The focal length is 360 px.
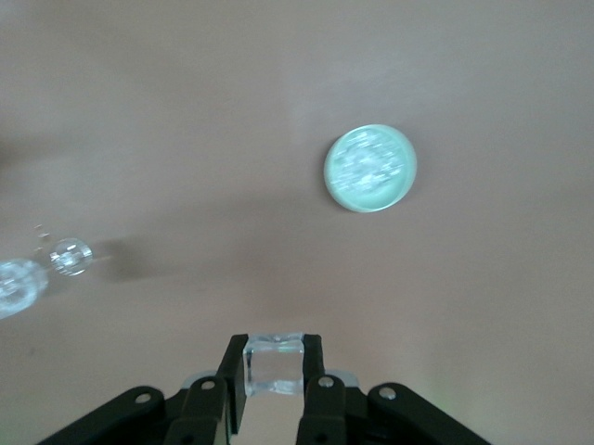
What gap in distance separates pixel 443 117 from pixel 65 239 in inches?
27.39

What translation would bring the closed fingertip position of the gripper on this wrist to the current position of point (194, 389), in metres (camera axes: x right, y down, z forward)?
(-0.023, -0.007, -0.050)

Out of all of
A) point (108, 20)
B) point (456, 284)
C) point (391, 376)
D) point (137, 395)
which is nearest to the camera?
point (137, 395)

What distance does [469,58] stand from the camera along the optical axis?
0.57m

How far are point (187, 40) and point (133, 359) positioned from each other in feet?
1.95

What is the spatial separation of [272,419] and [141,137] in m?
0.60

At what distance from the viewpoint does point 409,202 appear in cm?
62.0

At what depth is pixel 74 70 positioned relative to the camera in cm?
58.4

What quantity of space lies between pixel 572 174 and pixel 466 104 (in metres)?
0.22

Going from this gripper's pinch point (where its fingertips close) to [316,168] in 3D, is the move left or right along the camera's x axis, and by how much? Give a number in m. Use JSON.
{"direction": "right", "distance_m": 0.039}

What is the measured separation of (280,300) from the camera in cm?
66.7

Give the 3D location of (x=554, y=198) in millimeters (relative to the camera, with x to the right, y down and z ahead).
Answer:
(440, -43, 613)

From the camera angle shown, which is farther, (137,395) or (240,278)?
(240,278)

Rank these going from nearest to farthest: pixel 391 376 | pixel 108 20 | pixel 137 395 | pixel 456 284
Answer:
1. pixel 137 395
2. pixel 108 20
3. pixel 456 284
4. pixel 391 376

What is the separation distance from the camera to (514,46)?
561mm

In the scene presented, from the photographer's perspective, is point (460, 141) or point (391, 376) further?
point (391, 376)

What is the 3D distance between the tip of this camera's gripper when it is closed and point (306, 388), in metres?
0.05

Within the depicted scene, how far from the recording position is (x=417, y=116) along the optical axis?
58.8 cm

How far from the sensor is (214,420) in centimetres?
9.4

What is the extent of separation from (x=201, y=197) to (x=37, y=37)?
1.186ft

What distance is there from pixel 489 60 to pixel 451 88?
0.07 meters

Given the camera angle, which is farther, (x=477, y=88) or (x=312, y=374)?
(x=477, y=88)

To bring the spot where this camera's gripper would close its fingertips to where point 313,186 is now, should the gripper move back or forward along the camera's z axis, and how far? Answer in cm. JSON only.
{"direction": "forward", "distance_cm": 45.5}

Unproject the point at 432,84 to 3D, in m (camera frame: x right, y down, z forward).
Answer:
(0.216, -0.225, 0.577)

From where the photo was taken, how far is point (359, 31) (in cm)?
56.2

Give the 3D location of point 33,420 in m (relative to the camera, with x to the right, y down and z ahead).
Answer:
(-0.551, 0.408, 0.740)

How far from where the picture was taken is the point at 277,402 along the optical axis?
719 mm
